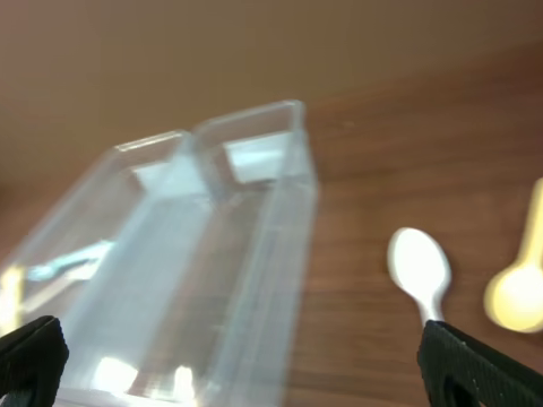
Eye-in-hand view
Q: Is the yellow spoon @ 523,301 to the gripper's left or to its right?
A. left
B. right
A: B
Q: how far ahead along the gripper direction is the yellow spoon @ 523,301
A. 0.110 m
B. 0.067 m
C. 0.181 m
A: A
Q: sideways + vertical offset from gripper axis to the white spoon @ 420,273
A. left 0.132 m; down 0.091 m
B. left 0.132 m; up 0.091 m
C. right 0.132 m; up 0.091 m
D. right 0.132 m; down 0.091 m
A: D
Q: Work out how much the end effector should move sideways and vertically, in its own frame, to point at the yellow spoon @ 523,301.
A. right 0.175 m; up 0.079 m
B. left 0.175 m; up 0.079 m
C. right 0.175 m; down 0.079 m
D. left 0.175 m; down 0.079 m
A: C
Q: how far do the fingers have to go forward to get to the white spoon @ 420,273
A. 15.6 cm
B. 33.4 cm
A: A
